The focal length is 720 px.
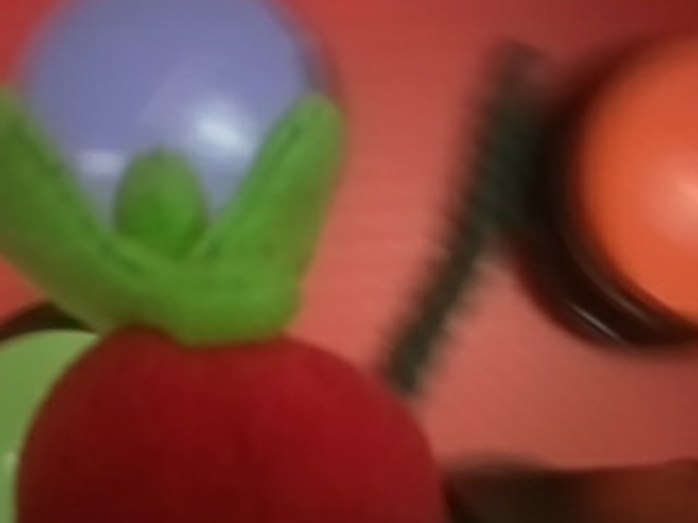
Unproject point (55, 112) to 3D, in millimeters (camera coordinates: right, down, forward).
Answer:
(-69, -36, 166)

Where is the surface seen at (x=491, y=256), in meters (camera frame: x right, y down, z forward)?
(0.039, -0.001, 0.206)

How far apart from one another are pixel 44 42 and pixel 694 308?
17.1 cm

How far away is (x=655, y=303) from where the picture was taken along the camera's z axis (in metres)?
0.187

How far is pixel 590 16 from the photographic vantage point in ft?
0.713

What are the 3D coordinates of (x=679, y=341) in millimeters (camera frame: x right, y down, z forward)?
(90, 22, 205)

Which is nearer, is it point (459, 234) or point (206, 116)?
point (206, 116)

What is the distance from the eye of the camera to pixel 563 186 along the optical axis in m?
0.193

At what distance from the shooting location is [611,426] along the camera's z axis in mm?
208

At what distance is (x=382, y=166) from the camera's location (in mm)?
205

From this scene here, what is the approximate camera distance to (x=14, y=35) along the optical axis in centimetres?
19.5

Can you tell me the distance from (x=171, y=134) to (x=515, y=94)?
9.9 cm

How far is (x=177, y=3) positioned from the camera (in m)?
0.169

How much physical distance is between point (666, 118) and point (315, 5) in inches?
3.79

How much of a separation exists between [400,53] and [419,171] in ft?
0.110

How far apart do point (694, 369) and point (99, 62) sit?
0.590 ft

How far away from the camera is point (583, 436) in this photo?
0.676 feet

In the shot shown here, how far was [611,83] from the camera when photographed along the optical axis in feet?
0.629

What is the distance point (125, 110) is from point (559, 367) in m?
0.134
